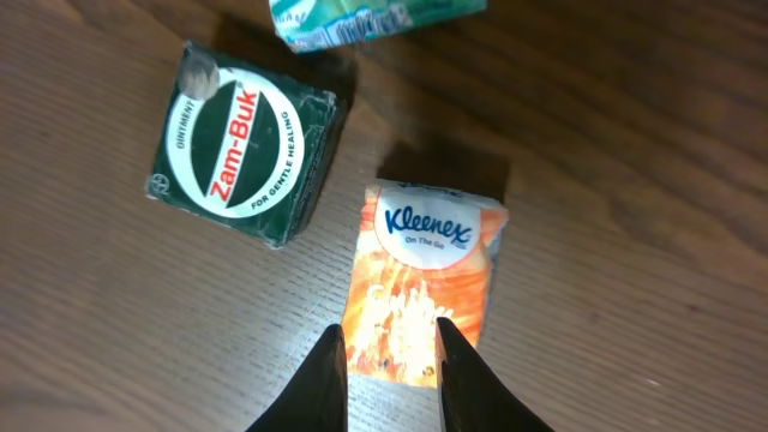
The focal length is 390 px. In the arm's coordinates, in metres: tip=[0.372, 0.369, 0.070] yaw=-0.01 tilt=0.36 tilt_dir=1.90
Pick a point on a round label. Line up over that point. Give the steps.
Round label: at (209, 186)
Spot straight below the gripper: (396, 302)
Error right in the picture ≈ -0.073 m
Error up in the picture ≈ 0.039 m
Picture right, in the arm's axes = (cos(yaw), sin(yaw)) = (cos(-0.01), sin(-0.01)) = (1.000, -0.010)
Picture up, in the arm's axes = (-sin(yaw), cos(yaw)) = (0.010, 1.000)
Move = error right × picture right + error up × picture up = -0.073 × (1.000, -0.010) + 0.039 × (0.010, 1.000) = (-0.073, 0.040) m
New position = tip + move = (0.372, 0.369) + (-0.073, 0.040) = (0.299, 0.409) m
Distance to move = √((-0.073)² + 0.040²) = 0.083 m
Lined up before moving (within 0.02 m)? 0.083 ≥ 0.02, so no
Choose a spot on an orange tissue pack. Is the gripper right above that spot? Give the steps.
Orange tissue pack: at (430, 227)
Spot straight below the gripper: (396, 302)
Error right in the picture ≈ 0.012 m
Error up in the picture ≈ 0.026 m
Picture right, in the arm's axes = (cos(yaw), sin(yaw)) = (cos(-0.01), sin(-0.01)) = (1.000, -0.010)
Picture up, in the arm's axes = (-sin(yaw), cos(yaw)) = (0.010, 1.000)
Move = error right × picture right + error up × picture up = 0.012 × (1.000, -0.010) + 0.026 × (0.010, 1.000) = (0.012, 0.026) m
New position = tip + move = (0.372, 0.369) + (0.012, 0.026) = (0.384, 0.395) m
Distance to move = √(0.012² + 0.026²) = 0.029 m
Lined up (within 0.02 m)? 0.029 ≥ 0.02, so no
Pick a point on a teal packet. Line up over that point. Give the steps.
Teal packet: at (318, 24)
Spot straight below the gripper: (396, 302)
Error right in the picture ≈ -0.026 m
Error up in the picture ≈ 0.094 m
Picture right, in the arm's axes = (cos(yaw), sin(yaw)) = (cos(-0.01), sin(-0.01)) = (1.000, -0.010)
Picture up, in the arm's axes = (-sin(yaw), cos(yaw)) = (0.010, 1.000)
Move = error right × picture right + error up × picture up = -0.026 × (1.000, -0.010) + 0.094 × (0.010, 1.000) = (-0.025, 0.094) m
New position = tip + move = (0.372, 0.369) + (-0.025, 0.094) = (0.347, 0.463) m
Distance to move = √((-0.025)² + 0.094²) = 0.097 m
Lined up before moving (within 0.02 m)? 0.097 ≥ 0.02, so no
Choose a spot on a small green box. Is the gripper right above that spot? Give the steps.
Small green box: at (252, 130)
Spot straight below the gripper: (396, 302)
Error right in the picture ≈ -0.055 m
Error up in the picture ≈ 0.060 m
Picture right, in the arm's axes = (cos(yaw), sin(yaw)) = (cos(-0.01), sin(-0.01)) = (1.000, -0.010)
Picture up, in the arm's axes = (-sin(yaw), cos(yaw)) = (0.010, 1.000)
Move = error right × picture right + error up × picture up = -0.055 × (1.000, -0.010) + 0.060 × (0.010, 1.000) = (-0.054, 0.061) m
New position = tip + move = (0.372, 0.369) + (-0.054, 0.061) = (0.318, 0.430) m
Distance to move = √((-0.054)² + 0.061²) = 0.081 m
Lined up (within 0.02 m)? 0.081 ≥ 0.02, so no
